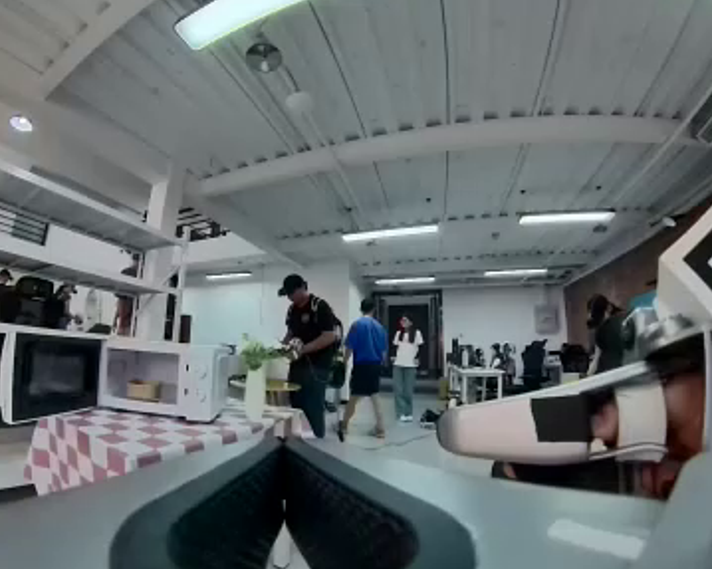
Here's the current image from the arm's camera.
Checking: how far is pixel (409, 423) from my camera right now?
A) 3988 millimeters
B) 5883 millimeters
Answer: A)
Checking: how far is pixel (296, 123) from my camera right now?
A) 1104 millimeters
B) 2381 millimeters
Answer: B)
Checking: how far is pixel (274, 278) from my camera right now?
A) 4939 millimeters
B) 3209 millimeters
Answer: A)
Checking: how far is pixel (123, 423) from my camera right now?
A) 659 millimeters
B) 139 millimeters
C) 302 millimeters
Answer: A)
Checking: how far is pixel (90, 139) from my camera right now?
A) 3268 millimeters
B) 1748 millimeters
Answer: B)
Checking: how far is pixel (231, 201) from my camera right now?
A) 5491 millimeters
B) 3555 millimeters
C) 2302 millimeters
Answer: B)
